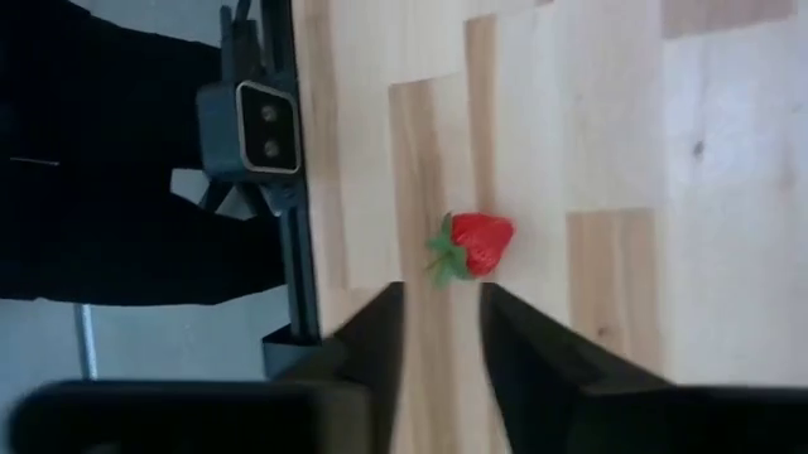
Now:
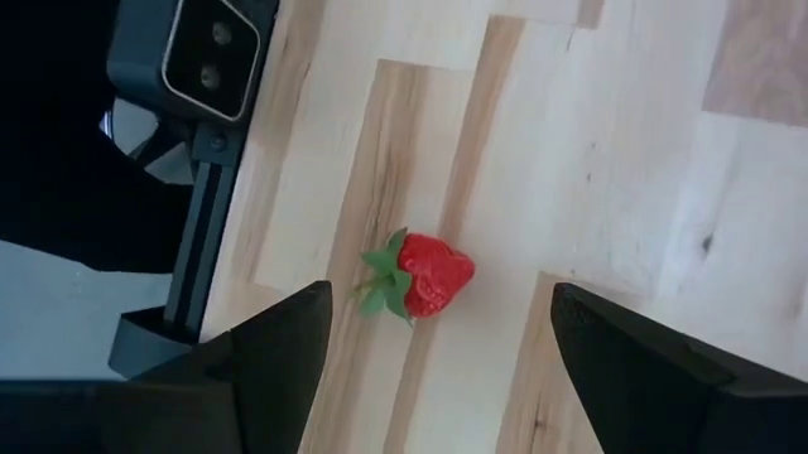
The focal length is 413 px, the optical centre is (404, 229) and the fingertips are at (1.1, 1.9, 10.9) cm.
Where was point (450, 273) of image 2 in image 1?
[495, 235]
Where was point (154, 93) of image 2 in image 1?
[239, 175]
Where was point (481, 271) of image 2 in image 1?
[520, 225]
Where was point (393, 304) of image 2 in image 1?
[459, 272]
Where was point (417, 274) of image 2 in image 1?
[469, 244]
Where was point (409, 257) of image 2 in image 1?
[460, 234]
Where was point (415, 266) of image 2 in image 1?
[467, 239]
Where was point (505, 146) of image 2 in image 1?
[509, 121]
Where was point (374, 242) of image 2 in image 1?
[429, 230]
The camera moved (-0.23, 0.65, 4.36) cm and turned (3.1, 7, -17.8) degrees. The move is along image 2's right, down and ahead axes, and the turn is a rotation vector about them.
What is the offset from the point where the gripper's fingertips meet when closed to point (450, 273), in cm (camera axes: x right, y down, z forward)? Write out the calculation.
Same point in image 1: (495, 235)
Lens distortion: small
Corrected for the turn = (495, 235) rotated by (-3.1, -7, 17.8) degrees = (435, 276)
Parallax in x = 435 - 450 = -15 px
Pixels from centre = 435 - 404 = 31 px
Depth = (focal length * move right - pixels from centre * move ahead) / parallax = (413 * (-0.23) - 31 * 4.36) / (-15) = (-94.99 - 135.16) / (-15) = -230.15 / (-15) = 15.3 cm
Right of the camera = (x - centre x) * depth / focal length = (450 - 404) * 15.3 / 413 = 1.7 cm
Down from the camera = (y - centre y) * depth / focal length = (273 - 229) * 15.3 / 413 = 1.6 cm
Offset = (right, down, depth) - fingertips = (1.7, 1.6, 15.3) - (1.1, 1.9, 10.9) = (0.6, -0.3, 4.4) cm
Is that point where the fingertips would close? no
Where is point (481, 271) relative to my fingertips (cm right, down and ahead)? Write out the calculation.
Same point in image 1: (520, 225)
Lens distortion: small
Corrected for the turn = (520, 225) rotated by (-3.1, -7, 17.8) degrees = (461, 274)
Parallax in x = 461 - 481 = -20 px
Pixels from centre = 461 - 404 = 57 px
Depth = (focal length * move right - pixels from centre * move ahead) / parallax = (413 * (-0.23) - 57 * 4.36) / (-20) = (-94.99 - 248.52) / (-20) = -343.51 / (-20) = 17.2 cm
Right of the camera = (x - centre x) * depth / focal length = (481 - 404) * 17.2 / 413 = 3.2 cm
Down from the camera = (y - centre y) * depth / focal length = (271 - 229) * 17.2 / 413 = 1.7 cm
Offset = (right, down, depth) - fingertips = (3.2, 1.7, 17.2) - (1.1, 1.9, 10.9) = (2.1, -0.2, 6.3) cm
Is that point where the fingertips would close? no
